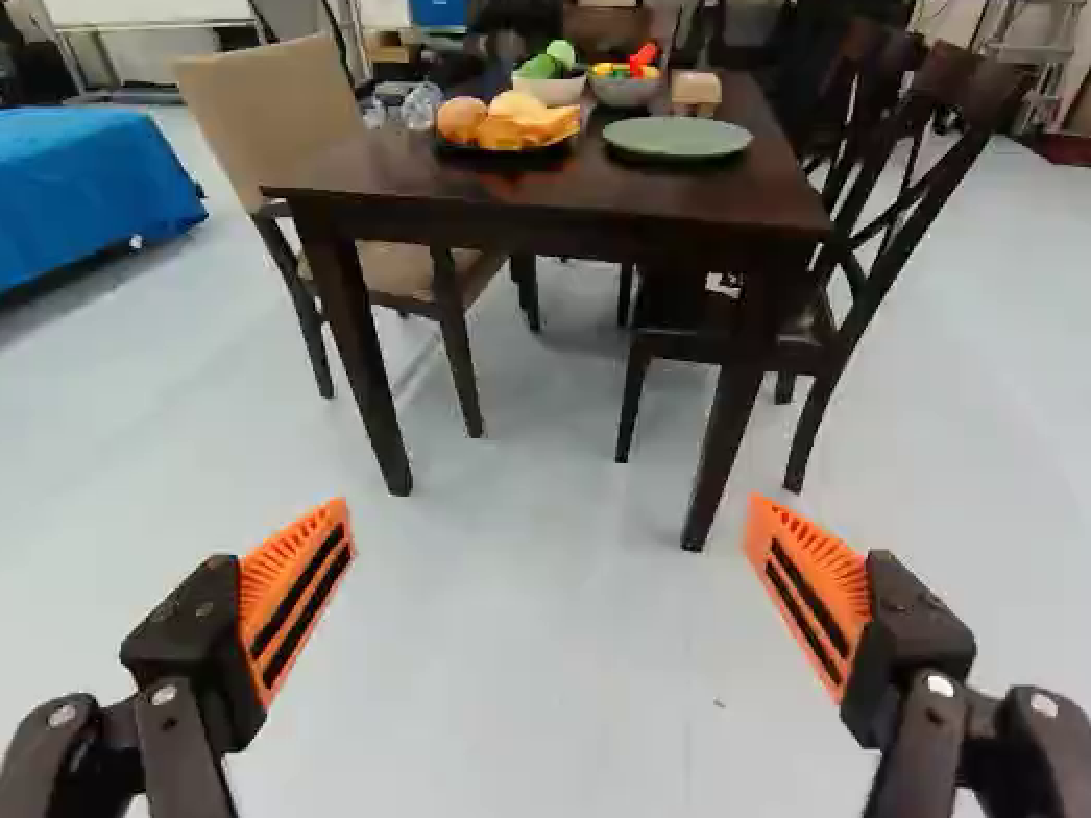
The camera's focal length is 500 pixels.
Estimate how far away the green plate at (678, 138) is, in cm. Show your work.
Real size ≈ 25.0 cm
Edges: (605, 138), (752, 138)
Size in the image = 752 - 605 = 147 px
Depth = focal length × real size / size in the image = 500 × 25.0 / 147 = 85.0 cm
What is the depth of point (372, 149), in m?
0.837
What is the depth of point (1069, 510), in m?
1.092
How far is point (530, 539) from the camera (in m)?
1.049
